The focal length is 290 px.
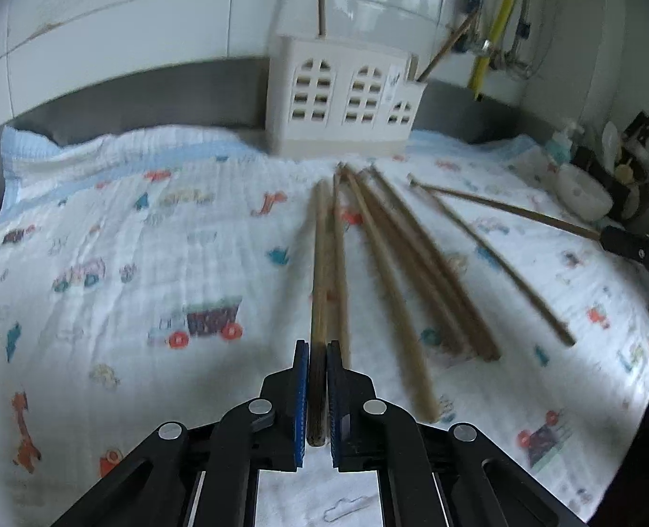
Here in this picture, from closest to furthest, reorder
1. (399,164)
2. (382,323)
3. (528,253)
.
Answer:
(382,323)
(528,253)
(399,164)

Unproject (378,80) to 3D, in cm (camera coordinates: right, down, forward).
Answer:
(6.0, -20.4, 27.7)

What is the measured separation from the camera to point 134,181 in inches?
10.08

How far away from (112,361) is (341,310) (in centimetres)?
13.5

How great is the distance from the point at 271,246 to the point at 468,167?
34.9cm

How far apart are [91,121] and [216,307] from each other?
1.067 ft

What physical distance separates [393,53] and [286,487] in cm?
37.3

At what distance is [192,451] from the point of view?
0.061m

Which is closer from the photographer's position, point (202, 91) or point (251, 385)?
point (251, 385)

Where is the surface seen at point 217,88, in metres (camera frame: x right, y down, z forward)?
(-0.134, -0.223, 0.305)

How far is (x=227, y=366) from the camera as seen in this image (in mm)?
135

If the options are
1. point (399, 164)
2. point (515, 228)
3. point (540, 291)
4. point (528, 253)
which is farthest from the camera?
point (399, 164)

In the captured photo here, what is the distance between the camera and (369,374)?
14.2cm

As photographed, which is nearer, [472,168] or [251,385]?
[251,385]

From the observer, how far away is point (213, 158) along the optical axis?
30.2cm

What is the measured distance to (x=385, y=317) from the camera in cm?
17.1

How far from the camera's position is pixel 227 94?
31.6cm

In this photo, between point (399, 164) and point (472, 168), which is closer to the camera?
point (399, 164)

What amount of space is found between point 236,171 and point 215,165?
0.031m

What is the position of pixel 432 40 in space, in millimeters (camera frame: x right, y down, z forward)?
(185, -382, 365)

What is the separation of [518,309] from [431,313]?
8.3cm

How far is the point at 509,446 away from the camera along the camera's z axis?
11.3 cm

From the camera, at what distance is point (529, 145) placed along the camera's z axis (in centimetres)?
43.4
